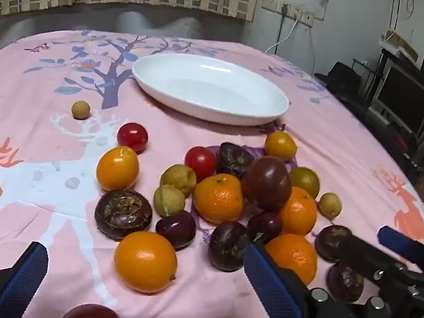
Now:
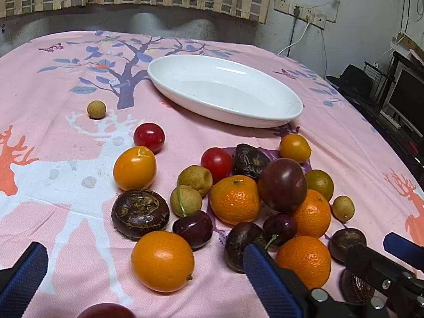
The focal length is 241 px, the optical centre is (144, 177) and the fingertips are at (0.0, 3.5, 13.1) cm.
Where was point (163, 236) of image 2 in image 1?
[145, 236]
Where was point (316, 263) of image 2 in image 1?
[301, 261]
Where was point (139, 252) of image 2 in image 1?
[121, 253]
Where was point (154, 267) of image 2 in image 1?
[136, 267]
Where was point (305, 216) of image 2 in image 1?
[290, 213]
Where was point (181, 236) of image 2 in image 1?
[163, 236]
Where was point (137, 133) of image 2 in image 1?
[120, 132]
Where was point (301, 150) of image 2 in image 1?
[286, 148]
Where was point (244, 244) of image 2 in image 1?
[229, 243]
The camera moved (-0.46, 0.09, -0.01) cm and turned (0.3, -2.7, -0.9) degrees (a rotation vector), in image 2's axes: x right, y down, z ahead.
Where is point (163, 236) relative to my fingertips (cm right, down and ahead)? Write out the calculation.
In image 1: (145, 236)
Lens distortion: small
Corrected for the turn = (145, 236) rotated by (-0.3, 2.7, 0.9) degrees = (155, 238)
Disparity in x = 155 - 163 = -8 px, too small to triangulate
Estimated depth ~ 13.9 cm
Right of the camera = (x - centre x) * depth / focal length = (163 - 144) * 13.9 / 241 = 1.1 cm
Down from the camera = (y - centre y) * depth / focal length = (236 - 177) * 13.9 / 241 = 3.4 cm
From the fingertips = (right, down, depth) - fingertips = (1.1, 3.4, 13.9) - (0.0, 3.5, 13.1) = (1.1, -0.1, 0.8) cm
Between the fingers? maybe
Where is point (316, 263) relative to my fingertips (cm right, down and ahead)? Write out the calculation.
In image 1: (301, 261)
Lens distortion: too large to triangulate
Estimated depth ~ 11.8 cm
Right of the camera ~ 11.0 cm
Down from the camera ~ 5.5 cm
From the fingertips = (right, down, depth) - fingertips = (11.0, 5.5, 11.8) - (0.0, 3.5, 13.1) = (11.0, 2.0, -1.3) cm
Between the fingers? no
